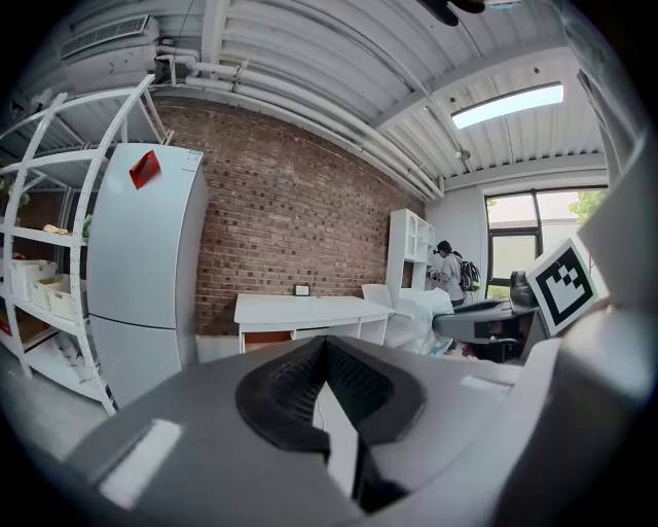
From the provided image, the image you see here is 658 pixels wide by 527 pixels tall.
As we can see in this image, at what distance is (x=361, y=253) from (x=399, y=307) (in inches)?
33.81

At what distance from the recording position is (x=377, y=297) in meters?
1.81

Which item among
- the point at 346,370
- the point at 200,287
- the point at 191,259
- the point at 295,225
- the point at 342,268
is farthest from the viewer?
the point at 342,268

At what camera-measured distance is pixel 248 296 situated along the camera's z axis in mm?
1159

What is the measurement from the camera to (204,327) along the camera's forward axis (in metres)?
1.06

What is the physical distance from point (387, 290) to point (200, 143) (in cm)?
260.6

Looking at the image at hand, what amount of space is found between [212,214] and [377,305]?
5.587 ft

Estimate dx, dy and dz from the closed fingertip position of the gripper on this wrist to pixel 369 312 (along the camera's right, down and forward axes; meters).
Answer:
(0.342, 0.344, 1.096)

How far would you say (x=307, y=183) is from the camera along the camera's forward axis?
1523 millimetres

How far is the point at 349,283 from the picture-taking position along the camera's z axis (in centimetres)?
185.5

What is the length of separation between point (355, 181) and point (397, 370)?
2.16 metres

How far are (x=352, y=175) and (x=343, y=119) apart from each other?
68.3 centimetres

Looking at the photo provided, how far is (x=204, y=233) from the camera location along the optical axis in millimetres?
1050

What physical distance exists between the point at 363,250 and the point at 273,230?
1.14 m

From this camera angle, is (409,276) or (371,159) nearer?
(371,159)

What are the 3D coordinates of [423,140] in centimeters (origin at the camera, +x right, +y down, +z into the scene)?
(148.9, -190.6, 179.2)

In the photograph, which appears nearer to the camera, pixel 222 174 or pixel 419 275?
pixel 222 174

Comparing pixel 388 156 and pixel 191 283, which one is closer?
pixel 191 283

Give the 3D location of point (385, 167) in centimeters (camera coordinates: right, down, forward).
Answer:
(86.9, -143.8, 201.1)

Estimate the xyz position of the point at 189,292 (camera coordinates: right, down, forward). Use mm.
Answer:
(-895, 191, 812)

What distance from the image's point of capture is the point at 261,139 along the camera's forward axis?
123.3 cm

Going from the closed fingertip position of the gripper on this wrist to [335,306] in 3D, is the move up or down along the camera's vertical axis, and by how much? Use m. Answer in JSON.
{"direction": "down", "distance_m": 0.306}

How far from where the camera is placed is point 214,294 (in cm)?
111.0

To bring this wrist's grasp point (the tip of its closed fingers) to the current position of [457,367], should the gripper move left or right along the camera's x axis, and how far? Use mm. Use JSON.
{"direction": "right", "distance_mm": 55}

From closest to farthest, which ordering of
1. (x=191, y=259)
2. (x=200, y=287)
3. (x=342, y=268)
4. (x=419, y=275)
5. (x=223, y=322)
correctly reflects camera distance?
(x=191, y=259), (x=200, y=287), (x=223, y=322), (x=342, y=268), (x=419, y=275)

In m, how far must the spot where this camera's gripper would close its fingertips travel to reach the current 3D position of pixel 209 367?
0.09

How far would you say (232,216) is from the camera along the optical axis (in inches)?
45.94
